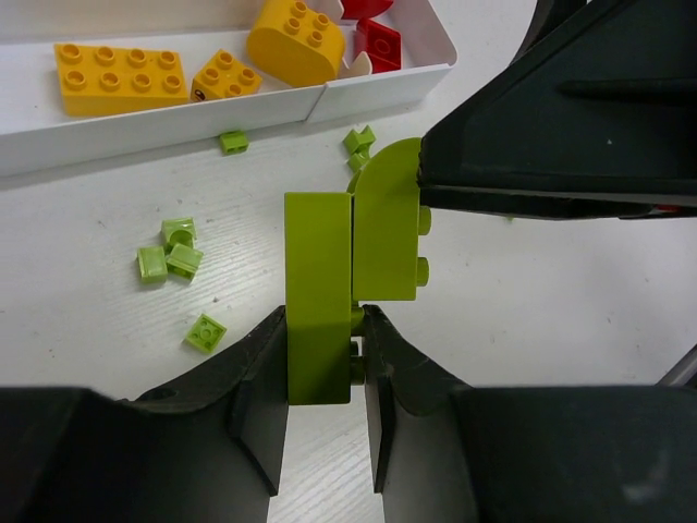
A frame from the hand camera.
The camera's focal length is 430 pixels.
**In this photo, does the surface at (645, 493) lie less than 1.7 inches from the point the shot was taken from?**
yes

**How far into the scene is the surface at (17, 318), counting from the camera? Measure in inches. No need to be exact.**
8 inches

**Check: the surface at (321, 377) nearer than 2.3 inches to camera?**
no

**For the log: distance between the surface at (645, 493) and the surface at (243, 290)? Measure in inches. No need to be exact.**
9 inches

